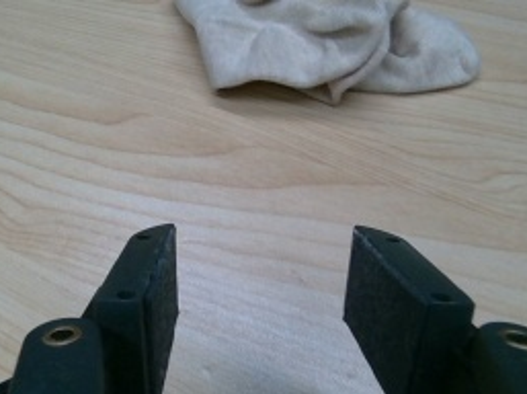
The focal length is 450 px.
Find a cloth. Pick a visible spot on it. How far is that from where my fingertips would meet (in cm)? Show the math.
Where the fingertips would meet: at (262, 272), depth ≈ 11.2 cm
Cloth: at (327, 46), depth ≈ 19.3 cm
Ahead = object depth - fingertip depth = 19.3 - 11.2 = 8.1 cm
Right of the fingertips ≈ 3.5 cm
Down from the fingertips ≈ -9.3 cm
Distance = √(ahead² + right² + down²) = √(8.1² + 3.5² + (-9.3)²) = 12.8 cm
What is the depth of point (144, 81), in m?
0.218
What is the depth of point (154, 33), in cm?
24.5
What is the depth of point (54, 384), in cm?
5.9
